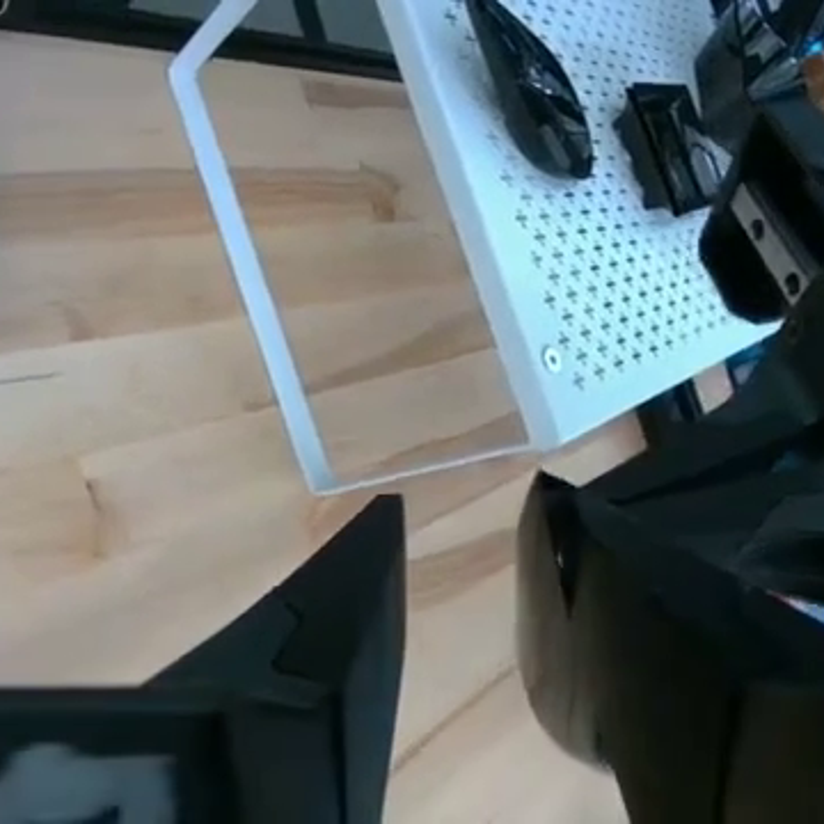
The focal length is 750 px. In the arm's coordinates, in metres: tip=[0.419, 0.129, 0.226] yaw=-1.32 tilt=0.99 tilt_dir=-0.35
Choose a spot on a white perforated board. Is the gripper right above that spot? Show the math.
White perforated board: at (612, 323)
Where the gripper would land: (38, 640)
Gap right in the picture ≈ 0.153 m
Gap up in the picture ≈ 0.124 m
Picture right, in the arm's axes = (cos(yaw), sin(yaw)) = (cos(-1.32), sin(-1.32)) = (0.248, -0.969)
Picture up, in the arm's axes = (-sin(yaw), cos(yaw)) = (0.969, 0.248)
Move = gap right × picture right + gap up × picture up = 0.153 × (0.248, -0.969) + 0.124 × (0.969, 0.248) = (0.158, -0.118) m
New position = tip + move = (0.419, 0.129) + (0.158, -0.118) = (0.577, 0.011) m
Length of the move = √(0.158² + (-0.118)²) = 0.197 m
Lined up (within 0.02 m)? 0.197 ≥ 0.02, so no
